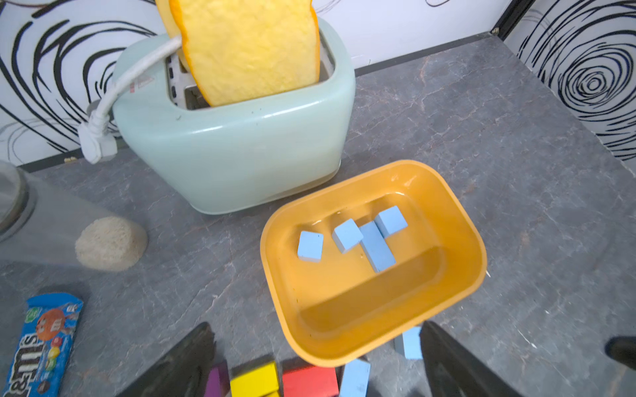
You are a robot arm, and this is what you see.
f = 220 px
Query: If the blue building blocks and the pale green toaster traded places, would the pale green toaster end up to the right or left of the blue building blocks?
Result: right
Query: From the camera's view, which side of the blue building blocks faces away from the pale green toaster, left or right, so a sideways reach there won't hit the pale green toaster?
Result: right
